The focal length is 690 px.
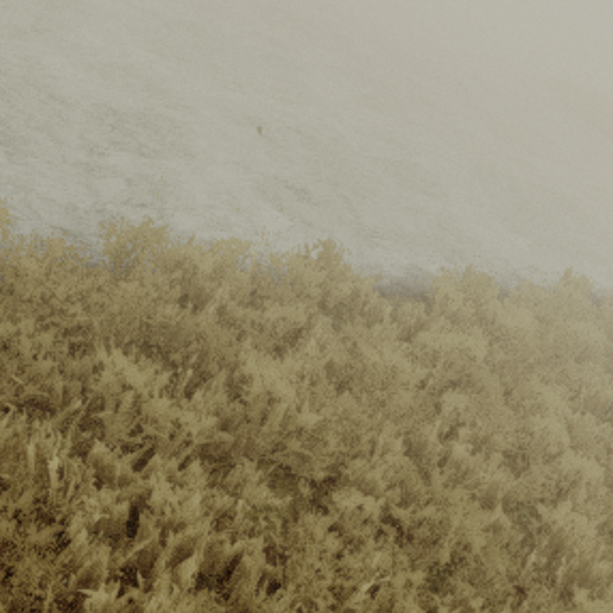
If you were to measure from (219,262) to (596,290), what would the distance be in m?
7.11

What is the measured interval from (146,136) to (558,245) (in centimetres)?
770

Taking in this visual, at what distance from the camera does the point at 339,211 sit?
31.5 ft

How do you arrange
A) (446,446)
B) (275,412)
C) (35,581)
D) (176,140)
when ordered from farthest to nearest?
(176,140) > (446,446) > (275,412) > (35,581)

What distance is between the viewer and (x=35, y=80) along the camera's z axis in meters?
9.04

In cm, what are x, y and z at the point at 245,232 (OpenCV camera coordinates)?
(-68, -89, 794)

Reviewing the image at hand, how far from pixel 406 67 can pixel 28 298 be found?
18.9 meters

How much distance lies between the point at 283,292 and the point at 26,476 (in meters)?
2.73

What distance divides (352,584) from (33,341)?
2.33 meters

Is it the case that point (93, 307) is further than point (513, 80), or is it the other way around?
point (513, 80)

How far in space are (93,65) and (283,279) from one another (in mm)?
5987

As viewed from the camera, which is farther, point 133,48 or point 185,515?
point 133,48

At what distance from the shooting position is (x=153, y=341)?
5.57m

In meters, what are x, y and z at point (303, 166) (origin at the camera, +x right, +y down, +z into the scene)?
(-0.04, -2.20, 10.44)

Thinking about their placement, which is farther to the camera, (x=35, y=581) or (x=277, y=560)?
(x=277, y=560)

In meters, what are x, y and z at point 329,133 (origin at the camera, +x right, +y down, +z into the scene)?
(0.42, -3.20, 12.29)

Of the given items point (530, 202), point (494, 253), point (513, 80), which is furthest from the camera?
point (513, 80)

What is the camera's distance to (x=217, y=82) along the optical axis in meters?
12.1

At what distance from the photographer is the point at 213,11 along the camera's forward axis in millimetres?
16599

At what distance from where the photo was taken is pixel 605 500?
5.88 metres

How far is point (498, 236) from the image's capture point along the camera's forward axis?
11466 mm

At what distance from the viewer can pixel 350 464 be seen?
4.71 meters

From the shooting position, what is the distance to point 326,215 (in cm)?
930
